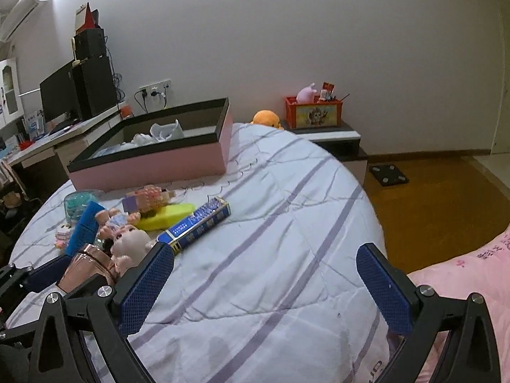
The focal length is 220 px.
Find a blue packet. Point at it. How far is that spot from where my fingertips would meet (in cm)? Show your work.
Where the fingertips would meet: at (265, 243), depth ≈ 12.9 cm
Blue packet: at (197, 225), depth ≈ 19.1 cm
Ahead = object depth − fingertip depth = 19.1 − 12.9 = 6.2 cm
Right of the fingertips ≈ -6.1 cm
Down from the fingertips ≈ 0.3 cm
Straight-line distance = √(ahead² + right² + down²) = √(6.2² + (-6.1)² + 0.3²) = 8.7 cm
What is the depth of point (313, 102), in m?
1.198
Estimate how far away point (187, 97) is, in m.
1.300
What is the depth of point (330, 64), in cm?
124.0
